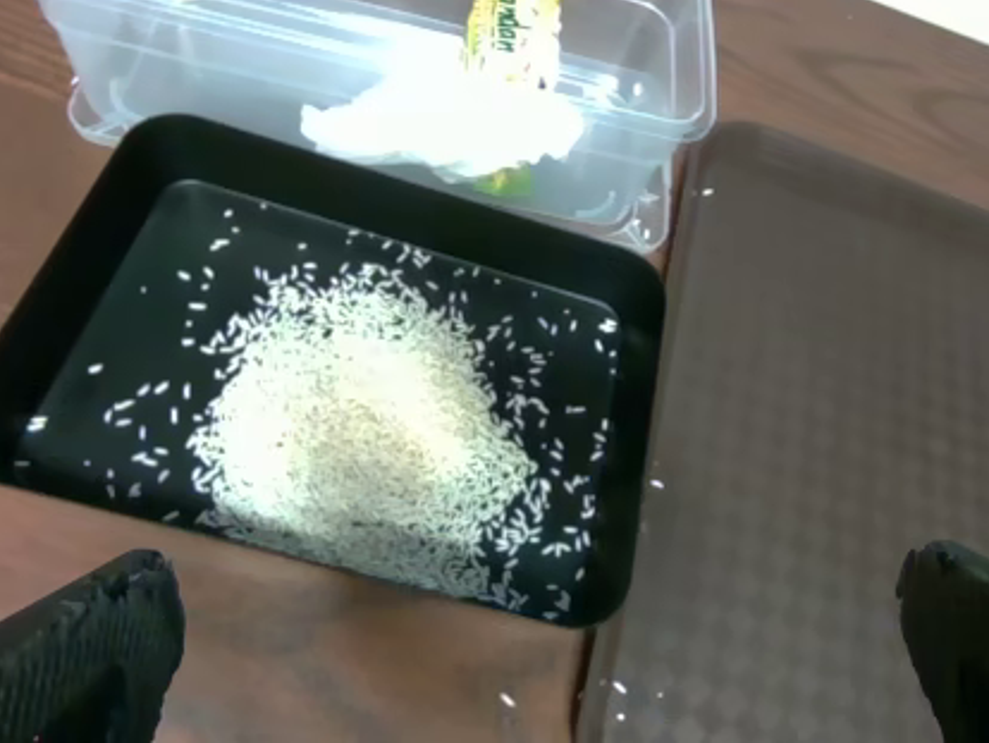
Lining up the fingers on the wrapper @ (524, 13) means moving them 0.7 cm to the left and 3.4 cm up.
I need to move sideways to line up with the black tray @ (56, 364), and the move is 21.0 cm to the left.
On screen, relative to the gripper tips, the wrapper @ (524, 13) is higher.
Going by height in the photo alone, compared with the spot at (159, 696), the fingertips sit higher.
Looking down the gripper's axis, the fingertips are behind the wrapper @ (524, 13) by 37.8 cm.
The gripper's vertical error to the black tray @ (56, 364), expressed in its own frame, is 9.6 cm down.
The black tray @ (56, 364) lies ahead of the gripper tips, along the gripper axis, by 22.2 cm.
